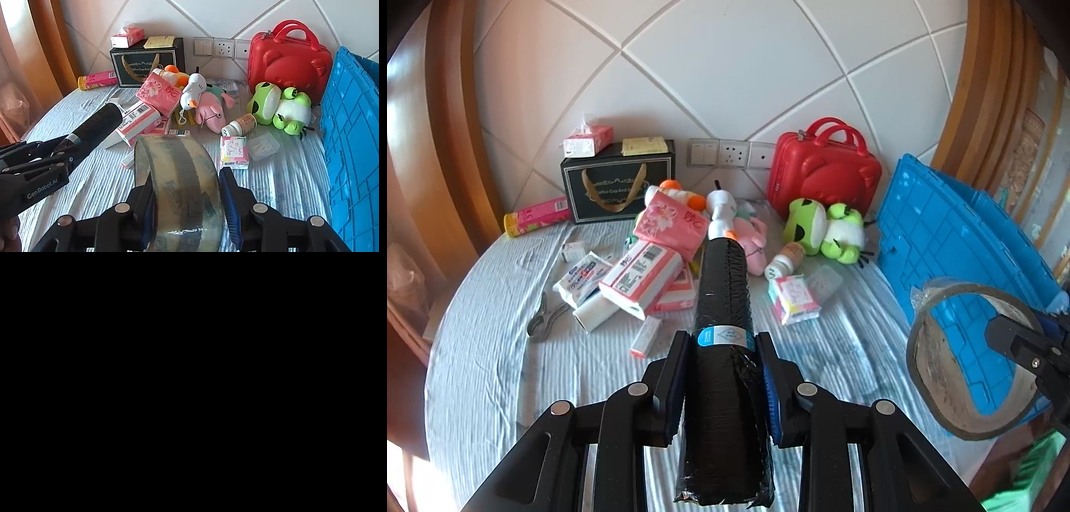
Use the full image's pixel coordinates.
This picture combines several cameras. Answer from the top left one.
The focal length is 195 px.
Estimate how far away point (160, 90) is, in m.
0.539
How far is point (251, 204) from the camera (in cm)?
8.3
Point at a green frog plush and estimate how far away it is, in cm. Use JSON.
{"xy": [279, 106], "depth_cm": 55.7}
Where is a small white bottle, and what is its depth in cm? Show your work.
Location: (240, 125)
Endpoints: (222, 136), (255, 119)
Apparent size = sqrt((255 - 222)^2 + (136 - 119)^2) = 37 px
True size: about 11.1 cm
Distance from the camera = focal length * true size / apparent size = 195 * 11.1 / 37 = 58.5 cm
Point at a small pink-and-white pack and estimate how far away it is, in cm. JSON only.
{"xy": [232, 151], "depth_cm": 48.7}
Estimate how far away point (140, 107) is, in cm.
53.6
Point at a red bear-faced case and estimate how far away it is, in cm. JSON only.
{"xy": [288, 65], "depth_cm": 54.6}
